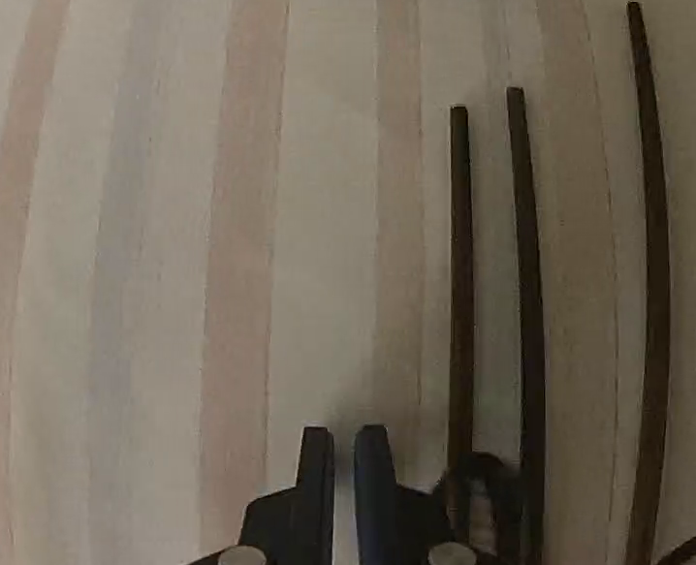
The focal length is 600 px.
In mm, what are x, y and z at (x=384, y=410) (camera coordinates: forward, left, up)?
(121, -8, -27)

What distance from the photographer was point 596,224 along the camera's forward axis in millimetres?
126

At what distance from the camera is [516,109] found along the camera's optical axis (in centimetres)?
13.0

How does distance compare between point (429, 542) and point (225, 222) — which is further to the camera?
point (225, 222)

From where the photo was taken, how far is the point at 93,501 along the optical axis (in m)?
0.119

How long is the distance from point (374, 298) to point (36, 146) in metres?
0.092

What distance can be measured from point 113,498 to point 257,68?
10.4 cm

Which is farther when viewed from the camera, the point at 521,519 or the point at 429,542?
the point at 521,519

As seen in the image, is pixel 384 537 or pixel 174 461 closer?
pixel 384 537

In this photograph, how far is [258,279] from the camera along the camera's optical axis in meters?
0.125

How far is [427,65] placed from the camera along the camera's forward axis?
0.132 meters

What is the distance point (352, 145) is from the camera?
12.9 cm

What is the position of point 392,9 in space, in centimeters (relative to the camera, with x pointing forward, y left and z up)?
(13.4, -1.1, 6.7)

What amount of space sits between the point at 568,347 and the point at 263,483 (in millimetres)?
72

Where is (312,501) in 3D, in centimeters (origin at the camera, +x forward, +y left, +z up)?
(9.3, 0.6, -3.6)

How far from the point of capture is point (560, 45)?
0.132 meters

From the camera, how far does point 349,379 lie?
0.122 meters

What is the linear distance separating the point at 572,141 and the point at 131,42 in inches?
4.36

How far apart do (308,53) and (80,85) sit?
0.191 ft

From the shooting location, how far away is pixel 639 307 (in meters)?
0.124

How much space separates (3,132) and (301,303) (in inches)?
3.59
